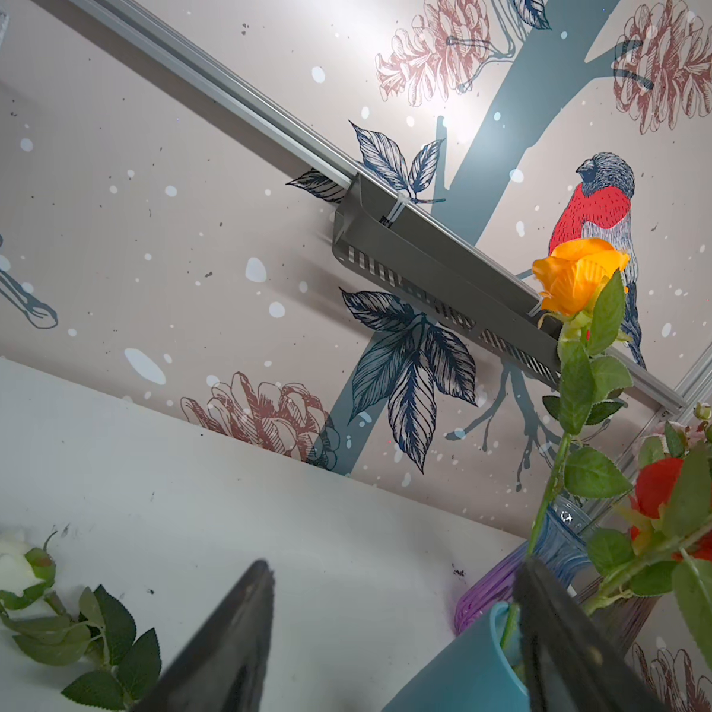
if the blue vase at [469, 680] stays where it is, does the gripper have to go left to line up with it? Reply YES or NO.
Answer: NO
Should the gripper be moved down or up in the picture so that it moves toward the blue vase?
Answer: Down
